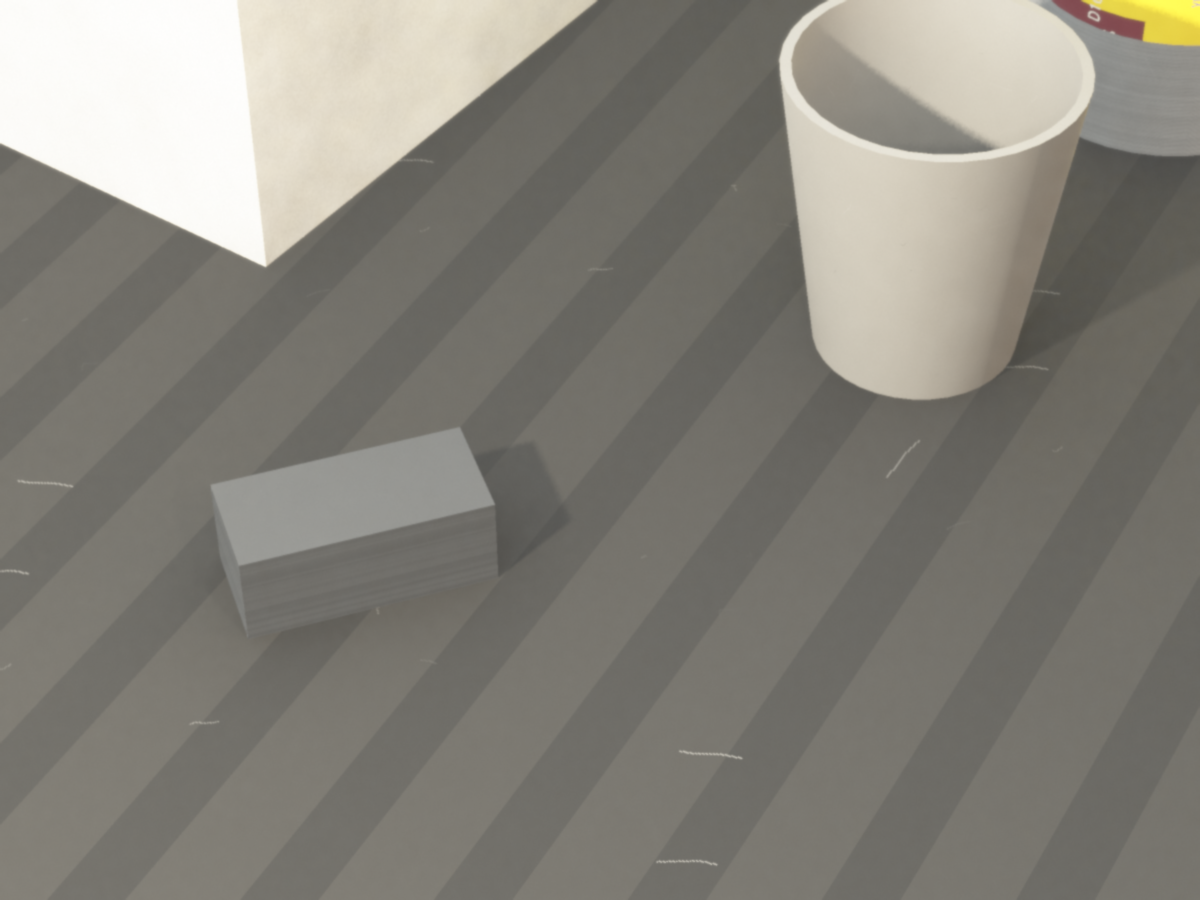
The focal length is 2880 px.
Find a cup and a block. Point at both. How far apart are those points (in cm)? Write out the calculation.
Cup: pixel (922, 223), depth ≈ 73.3 cm
Block: pixel (355, 532), depth ≈ 71.2 cm
Difference in the image plane ≈ 16.2 cm
Depth difference = 73.3 - 71.2 = 2.1 cm
Distance = sqrt(difference in the image plane^2 + depth difference^2) = sqrt(16.2^2 + 2.1^2) = 16.3 cm
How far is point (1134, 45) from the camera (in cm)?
84.2
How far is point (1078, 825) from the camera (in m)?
0.675
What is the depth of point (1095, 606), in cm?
72.7
